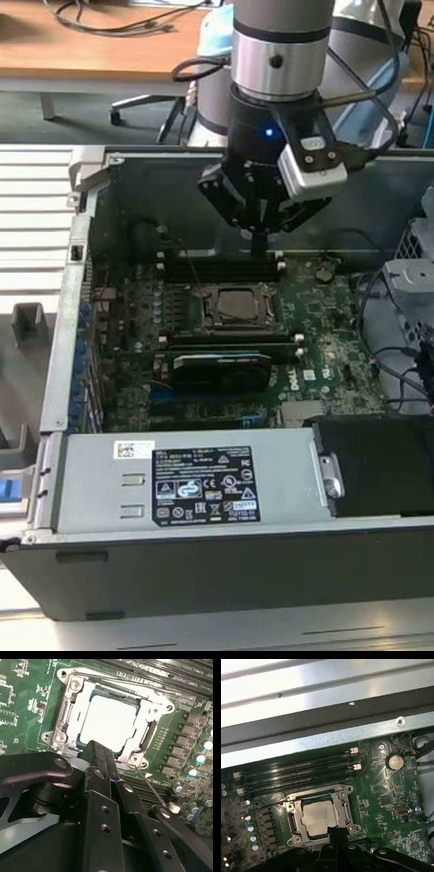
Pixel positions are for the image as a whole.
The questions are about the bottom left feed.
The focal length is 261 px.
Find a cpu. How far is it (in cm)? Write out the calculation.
Location: (109, 722)
Edges: (86, 717), (133, 732)
Span in pixels = √((133 − 86)² + (732 − 717)²) = 49 px
Real span ≈ 4.4 cm
Distance = focal length × real span ÷ span in pixels = 261 × 4.4 ÷ 49 = 23.4 cm
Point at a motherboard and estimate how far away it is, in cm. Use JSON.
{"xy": [1, 692], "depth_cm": 22.0}
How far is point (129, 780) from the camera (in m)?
0.256
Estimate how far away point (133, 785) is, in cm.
25.6
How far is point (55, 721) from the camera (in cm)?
23.1
